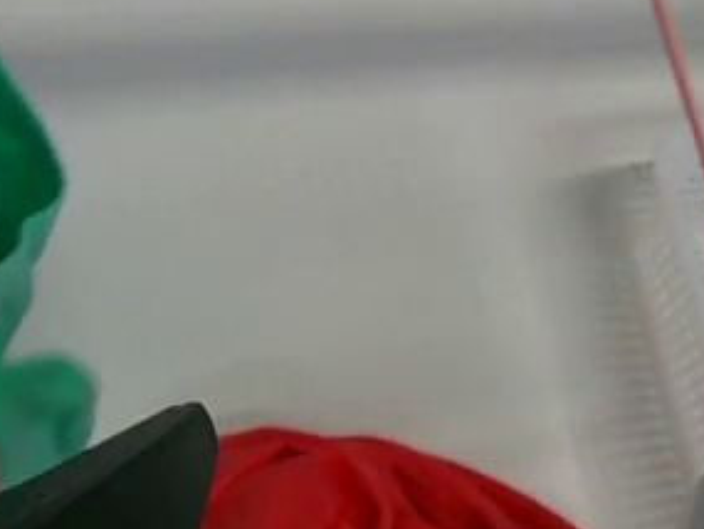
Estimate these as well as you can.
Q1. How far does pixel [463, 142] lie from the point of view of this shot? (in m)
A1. approximately 0.615 m

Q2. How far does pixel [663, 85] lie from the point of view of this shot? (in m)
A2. approximately 0.673 m

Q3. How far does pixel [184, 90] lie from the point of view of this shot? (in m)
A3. approximately 0.583 m

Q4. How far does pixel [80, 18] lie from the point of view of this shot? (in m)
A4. approximately 0.584 m

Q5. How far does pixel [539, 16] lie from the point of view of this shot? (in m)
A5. approximately 0.667 m

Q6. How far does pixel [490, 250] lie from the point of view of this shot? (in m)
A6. approximately 0.591 m

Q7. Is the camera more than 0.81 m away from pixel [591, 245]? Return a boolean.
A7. false

